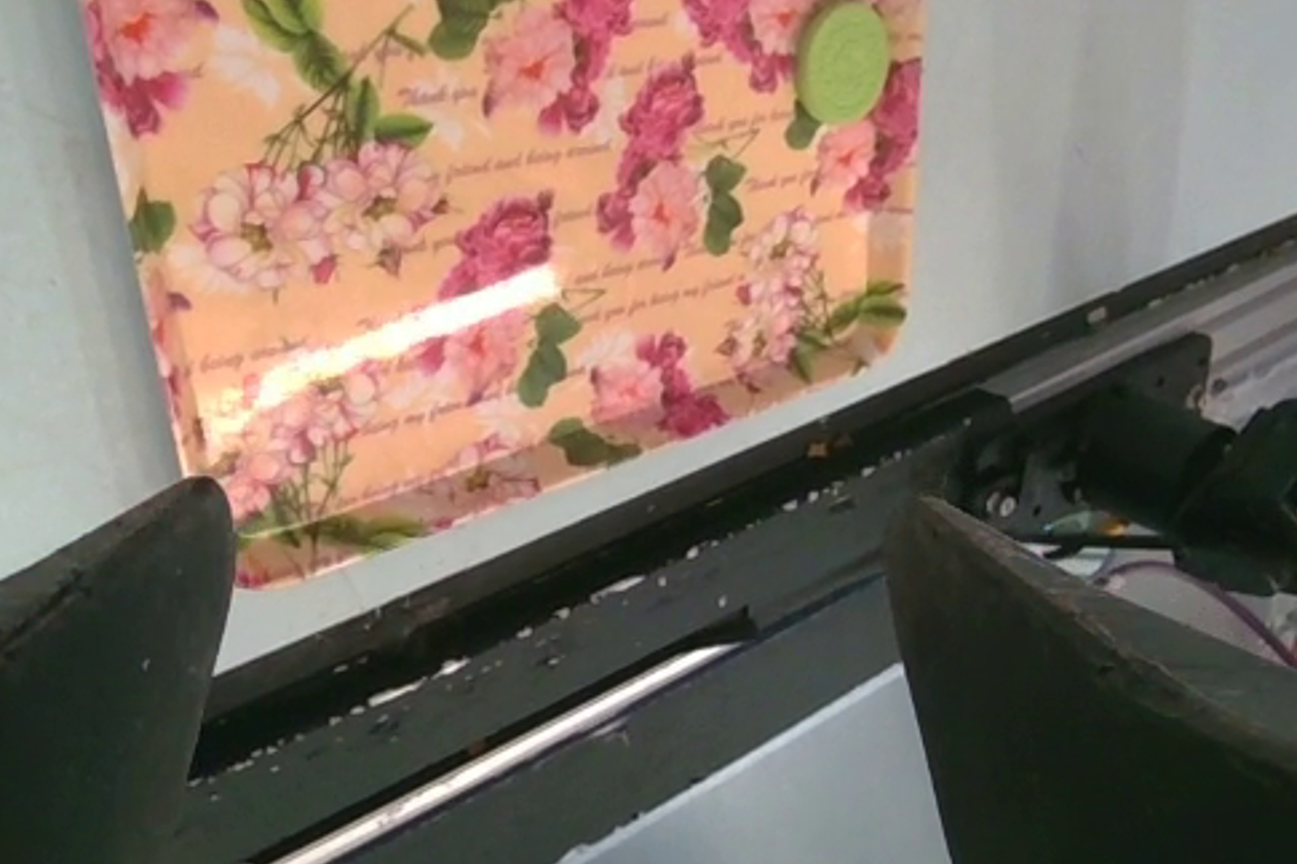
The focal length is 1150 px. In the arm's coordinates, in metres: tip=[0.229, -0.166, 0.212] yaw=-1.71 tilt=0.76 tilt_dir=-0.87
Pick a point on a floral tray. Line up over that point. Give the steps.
Floral tray: at (514, 236)
Spot straight below the gripper: (154, 236)
Gap right in the picture ≈ 0.113 m
Gap up in the picture ≈ -0.014 m
Picture right, in the arm's axes = (cos(yaw), sin(yaw)) = (cos(-1.71), sin(-1.71)) = (-0.139, -0.990)
Picture up, in the arm's axes = (-sin(yaw), cos(yaw)) = (0.990, -0.139)
Move = gap right × picture right + gap up × picture up = 0.113 × (-0.139, -0.990) + (-0.014) × (0.990, -0.139) = (-0.030, -0.110) m
Target = tip + move = (0.229, -0.166) + (-0.030, -0.110) = (0.199, -0.276) m
Distance to move = √((-0.030)² + (-0.110)²) = 0.114 m
Lined up already (within 0.02 m)? 0.114 ≥ 0.02, so no
